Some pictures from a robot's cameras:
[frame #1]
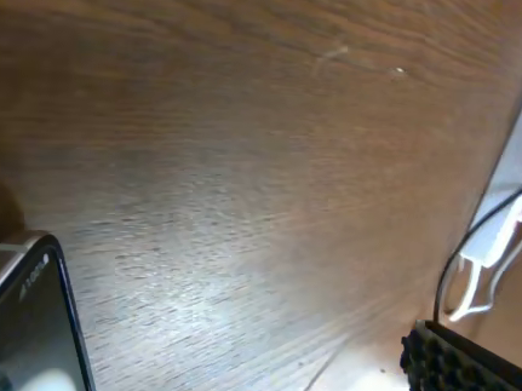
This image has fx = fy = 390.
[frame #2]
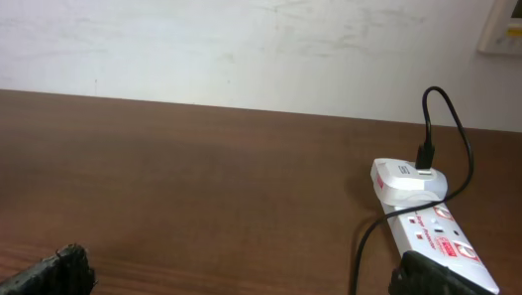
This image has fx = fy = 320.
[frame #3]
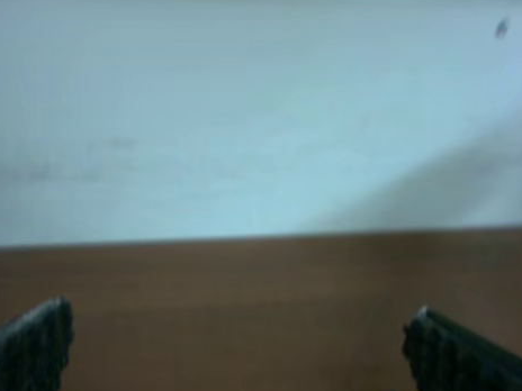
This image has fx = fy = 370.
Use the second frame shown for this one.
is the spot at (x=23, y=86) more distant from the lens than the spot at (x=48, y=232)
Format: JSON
{"estimate": true}
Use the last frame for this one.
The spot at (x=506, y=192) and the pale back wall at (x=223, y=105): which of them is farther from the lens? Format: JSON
{"estimate": "spot at (x=506, y=192)"}
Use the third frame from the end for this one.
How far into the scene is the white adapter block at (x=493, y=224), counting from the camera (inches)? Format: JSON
{"estimate_in": 14.4}
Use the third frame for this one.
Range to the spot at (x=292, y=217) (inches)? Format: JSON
{"estimate_in": 24.1}
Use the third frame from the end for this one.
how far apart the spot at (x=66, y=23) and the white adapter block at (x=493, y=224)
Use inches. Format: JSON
{"estimate_in": 15.2}
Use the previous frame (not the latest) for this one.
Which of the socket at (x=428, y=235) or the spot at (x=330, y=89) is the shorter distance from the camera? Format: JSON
{"estimate": "socket at (x=428, y=235)"}
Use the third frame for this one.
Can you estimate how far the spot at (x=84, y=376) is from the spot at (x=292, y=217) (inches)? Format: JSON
{"estimate_in": 14.6}
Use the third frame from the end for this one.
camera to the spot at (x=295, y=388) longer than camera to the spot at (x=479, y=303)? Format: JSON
{"estimate": false}
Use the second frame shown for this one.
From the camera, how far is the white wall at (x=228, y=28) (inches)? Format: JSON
{"estimate_in": 21.9}
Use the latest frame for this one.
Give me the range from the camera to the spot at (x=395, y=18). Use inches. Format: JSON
{"estimate_in": 19.0}
